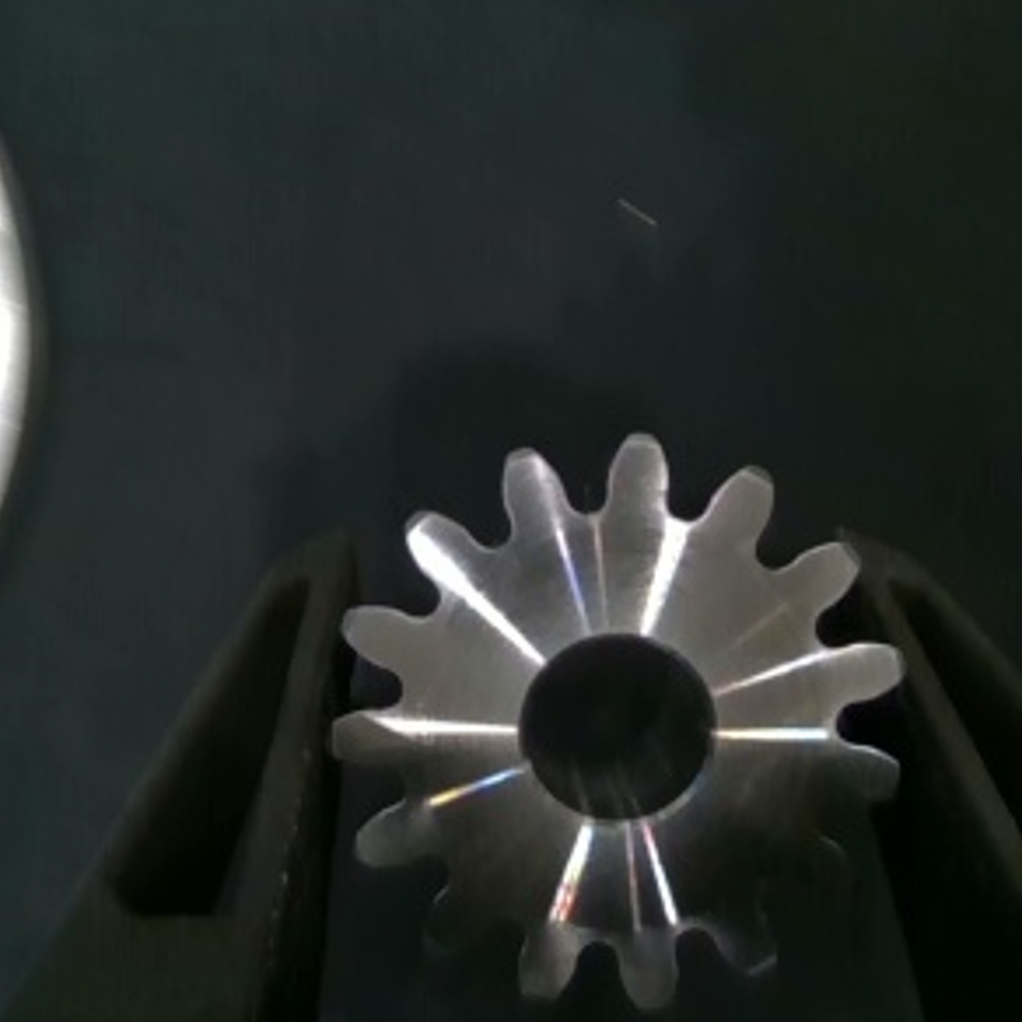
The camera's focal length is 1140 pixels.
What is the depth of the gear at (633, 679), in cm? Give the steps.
Actual size: about 4.7 cm
Opposite edges: (446, 944), (770, 487)
Size in the image = sqrt((770 - 446)^2 + (944 - 487)^2) = 560 px
Depth = focal length * actual size / size in the image = 1140 * 4.7 / 560 = 9.6 cm
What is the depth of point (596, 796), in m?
0.093
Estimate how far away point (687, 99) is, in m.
0.168
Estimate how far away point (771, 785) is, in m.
0.092
